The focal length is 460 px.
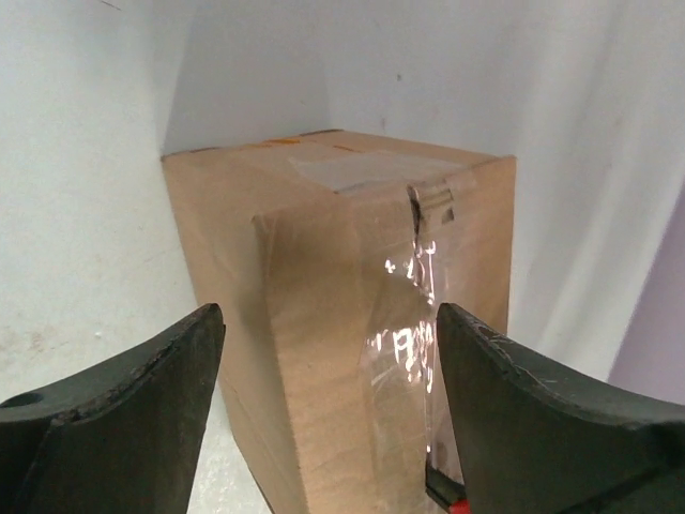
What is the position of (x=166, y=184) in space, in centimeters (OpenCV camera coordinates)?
(-8.1, -3.3, 21.0)

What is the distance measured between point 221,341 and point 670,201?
0.69m

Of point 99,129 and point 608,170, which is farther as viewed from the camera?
point 608,170

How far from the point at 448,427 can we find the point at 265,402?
0.235 feet

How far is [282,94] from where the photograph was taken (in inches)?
9.20

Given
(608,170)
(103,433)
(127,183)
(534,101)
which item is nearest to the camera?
(103,433)

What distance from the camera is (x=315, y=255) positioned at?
0.12 m

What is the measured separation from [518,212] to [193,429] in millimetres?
350

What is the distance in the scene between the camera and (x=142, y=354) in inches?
3.85

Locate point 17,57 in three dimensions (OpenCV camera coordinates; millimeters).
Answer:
(-119, -73, 166)

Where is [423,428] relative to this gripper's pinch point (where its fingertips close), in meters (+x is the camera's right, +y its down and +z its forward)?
(0.034, 0.044, 0.017)

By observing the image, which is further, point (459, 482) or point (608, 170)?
point (608, 170)

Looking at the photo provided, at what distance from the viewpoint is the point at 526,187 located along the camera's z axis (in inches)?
15.56

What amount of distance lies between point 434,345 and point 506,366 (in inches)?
2.55

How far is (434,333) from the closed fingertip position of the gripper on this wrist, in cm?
3.6

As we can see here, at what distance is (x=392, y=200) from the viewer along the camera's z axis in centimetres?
13.1

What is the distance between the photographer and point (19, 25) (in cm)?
16.3

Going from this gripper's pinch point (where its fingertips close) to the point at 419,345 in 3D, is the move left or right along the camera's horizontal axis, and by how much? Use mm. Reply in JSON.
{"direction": "right", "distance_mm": 30}

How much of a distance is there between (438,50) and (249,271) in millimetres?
230

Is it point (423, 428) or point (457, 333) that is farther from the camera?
point (423, 428)

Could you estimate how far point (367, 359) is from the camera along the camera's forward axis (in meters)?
0.14

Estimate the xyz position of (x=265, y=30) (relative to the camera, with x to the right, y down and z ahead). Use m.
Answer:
(-0.037, -0.109, 0.220)

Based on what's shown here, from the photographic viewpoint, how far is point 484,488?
10.4 cm

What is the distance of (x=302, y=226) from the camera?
0.12 m

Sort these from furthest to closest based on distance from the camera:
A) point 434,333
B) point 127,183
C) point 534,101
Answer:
point 534,101
point 127,183
point 434,333

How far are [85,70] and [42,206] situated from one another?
0.06 metres

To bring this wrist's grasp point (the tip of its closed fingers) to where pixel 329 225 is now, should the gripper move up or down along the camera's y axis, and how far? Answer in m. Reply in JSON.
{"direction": "up", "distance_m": 0.026}
